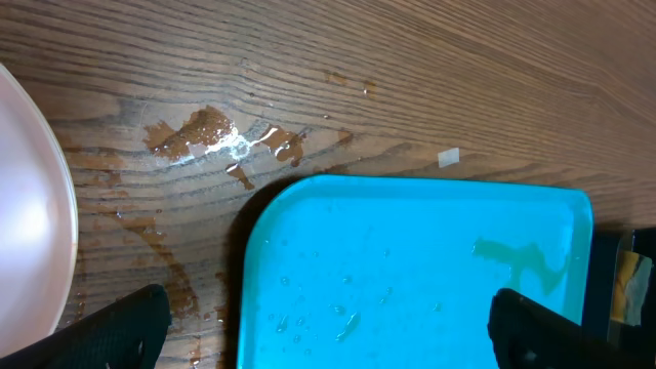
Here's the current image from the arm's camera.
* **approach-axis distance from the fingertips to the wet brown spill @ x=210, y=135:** 9.9 centimetres.
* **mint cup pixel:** No mint cup in this image.
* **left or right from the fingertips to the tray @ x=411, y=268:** Right.
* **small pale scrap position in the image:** x=449, y=157
